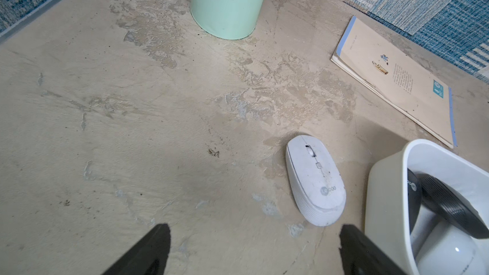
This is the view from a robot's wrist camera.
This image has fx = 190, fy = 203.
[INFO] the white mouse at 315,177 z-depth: 21.1 centimeters
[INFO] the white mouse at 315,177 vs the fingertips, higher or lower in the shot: higher
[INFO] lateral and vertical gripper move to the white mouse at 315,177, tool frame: 6.3 centimeters right, 5.6 centimeters down
